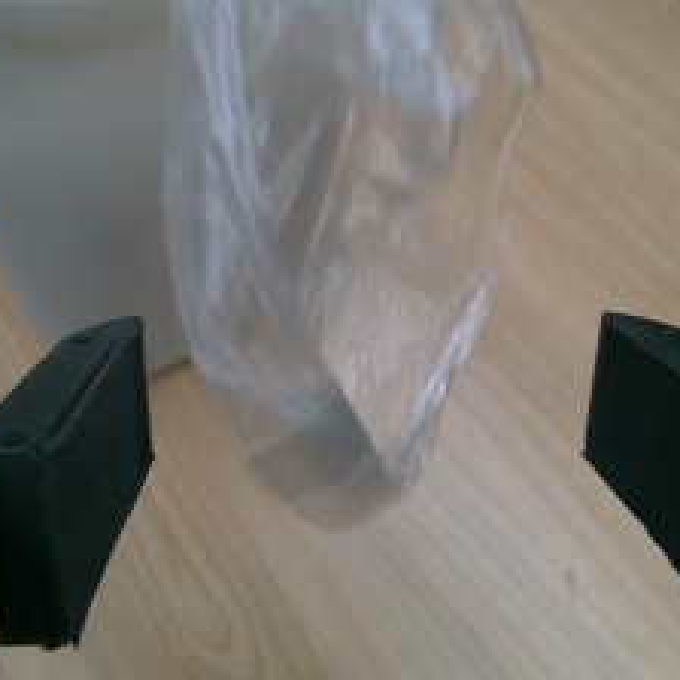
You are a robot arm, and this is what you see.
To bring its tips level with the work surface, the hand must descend 12.4 cm.
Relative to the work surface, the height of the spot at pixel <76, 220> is 9.1 cm.
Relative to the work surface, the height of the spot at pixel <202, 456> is 0.0 cm.
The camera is 21.9 cm above the work surface.
